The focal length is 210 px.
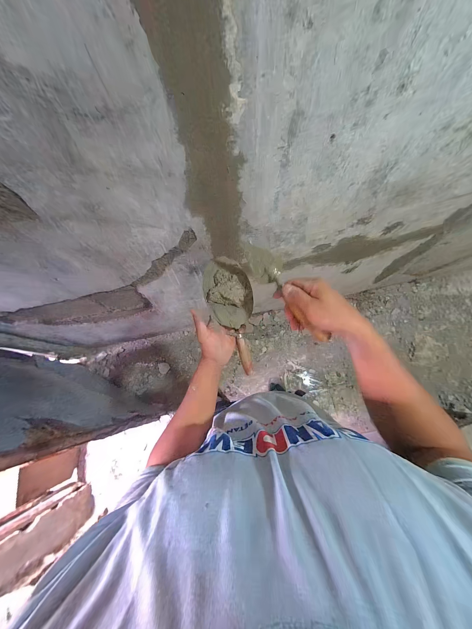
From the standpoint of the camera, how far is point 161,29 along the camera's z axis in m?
0.274

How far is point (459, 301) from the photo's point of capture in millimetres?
1542

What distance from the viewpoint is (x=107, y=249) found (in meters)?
0.632

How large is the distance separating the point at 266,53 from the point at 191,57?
0.366 ft

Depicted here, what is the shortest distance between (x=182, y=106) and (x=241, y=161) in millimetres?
147

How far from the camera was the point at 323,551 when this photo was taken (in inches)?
5.63

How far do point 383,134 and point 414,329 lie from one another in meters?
1.447

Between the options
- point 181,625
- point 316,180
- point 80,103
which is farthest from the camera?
point 316,180

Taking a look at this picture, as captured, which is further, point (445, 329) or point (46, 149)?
point (445, 329)

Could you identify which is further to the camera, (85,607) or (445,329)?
(445,329)

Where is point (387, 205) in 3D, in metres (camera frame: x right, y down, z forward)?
(0.510, -0.367, 0.699)

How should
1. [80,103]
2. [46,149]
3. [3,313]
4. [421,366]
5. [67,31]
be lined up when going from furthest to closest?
[421,366] → [3,313] → [46,149] → [80,103] → [67,31]

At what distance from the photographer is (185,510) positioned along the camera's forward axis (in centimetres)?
18.7

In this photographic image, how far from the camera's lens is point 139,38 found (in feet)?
0.906

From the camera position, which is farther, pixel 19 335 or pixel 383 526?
pixel 19 335

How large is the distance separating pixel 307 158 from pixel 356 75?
5.53 inches

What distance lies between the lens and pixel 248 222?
2.080 ft

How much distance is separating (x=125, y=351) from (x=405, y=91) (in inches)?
67.60

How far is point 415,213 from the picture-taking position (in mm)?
776

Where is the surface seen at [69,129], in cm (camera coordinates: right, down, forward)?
(-28.2, -31.3, 35.1)

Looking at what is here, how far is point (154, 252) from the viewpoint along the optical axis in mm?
681

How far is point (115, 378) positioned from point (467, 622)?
5.491 feet

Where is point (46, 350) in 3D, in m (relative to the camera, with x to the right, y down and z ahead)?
(-1.098, 0.208, 1.203)
